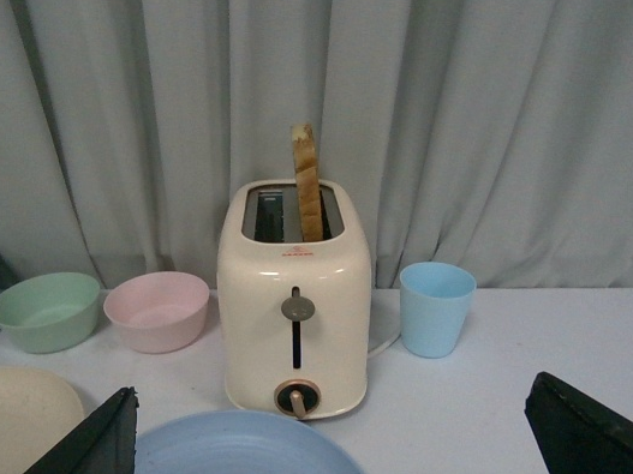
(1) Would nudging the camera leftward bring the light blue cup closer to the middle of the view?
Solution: No.
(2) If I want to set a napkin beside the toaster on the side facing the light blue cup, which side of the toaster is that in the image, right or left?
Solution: Right.
